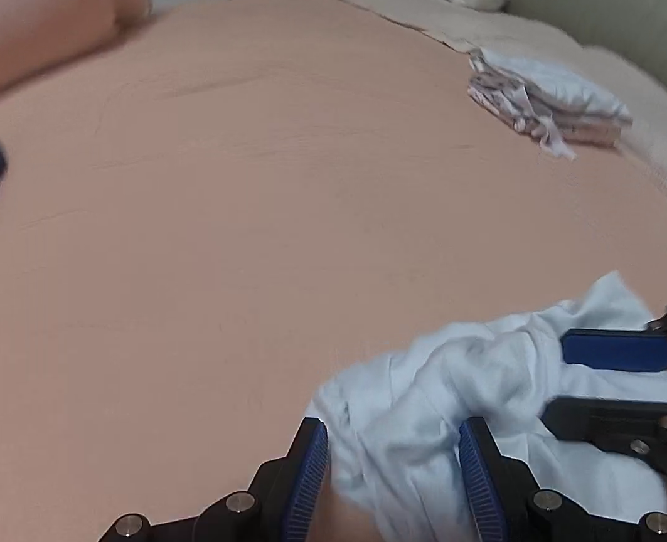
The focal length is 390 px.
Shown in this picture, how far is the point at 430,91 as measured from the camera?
1.397 ft

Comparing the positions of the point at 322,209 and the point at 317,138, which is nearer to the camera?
the point at 322,209

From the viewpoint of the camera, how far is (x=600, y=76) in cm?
54.4

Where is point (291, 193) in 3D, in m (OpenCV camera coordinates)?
(-0.029, -0.052, 0.253)

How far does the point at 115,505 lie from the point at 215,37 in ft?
2.242

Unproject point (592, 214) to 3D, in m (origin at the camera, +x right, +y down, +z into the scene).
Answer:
(0.225, -0.058, 0.285)

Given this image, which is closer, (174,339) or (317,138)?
(174,339)

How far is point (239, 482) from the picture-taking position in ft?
0.424

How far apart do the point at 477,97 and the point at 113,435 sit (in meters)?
0.491

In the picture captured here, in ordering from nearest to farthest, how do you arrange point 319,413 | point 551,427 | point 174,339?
point 551,427 → point 319,413 → point 174,339

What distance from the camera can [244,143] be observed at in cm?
29.8

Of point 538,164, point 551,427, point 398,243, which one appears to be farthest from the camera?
point 538,164

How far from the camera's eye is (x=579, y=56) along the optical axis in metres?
0.612

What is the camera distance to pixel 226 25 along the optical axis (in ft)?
2.102

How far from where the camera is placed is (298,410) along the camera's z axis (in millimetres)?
152

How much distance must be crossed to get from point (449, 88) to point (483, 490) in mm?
486

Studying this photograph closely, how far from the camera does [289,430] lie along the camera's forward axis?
0.146 m

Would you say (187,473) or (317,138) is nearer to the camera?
(187,473)

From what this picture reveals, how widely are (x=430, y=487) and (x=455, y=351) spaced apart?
0.050m

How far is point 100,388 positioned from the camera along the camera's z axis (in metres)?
0.150

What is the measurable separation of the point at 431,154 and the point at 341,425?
9.75 inches

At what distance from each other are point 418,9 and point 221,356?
0.984 m

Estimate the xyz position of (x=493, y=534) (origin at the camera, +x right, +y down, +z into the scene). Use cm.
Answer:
(3.4, 5.7, 6.4)
